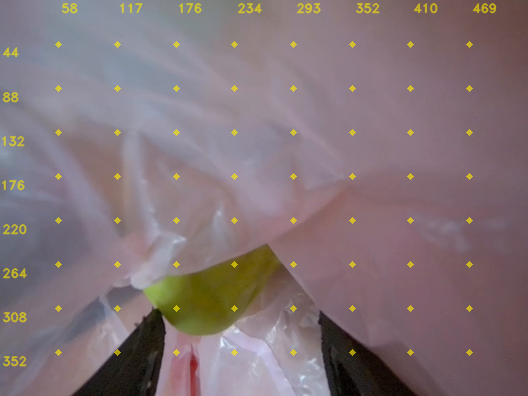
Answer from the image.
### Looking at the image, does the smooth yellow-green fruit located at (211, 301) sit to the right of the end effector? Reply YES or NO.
NO

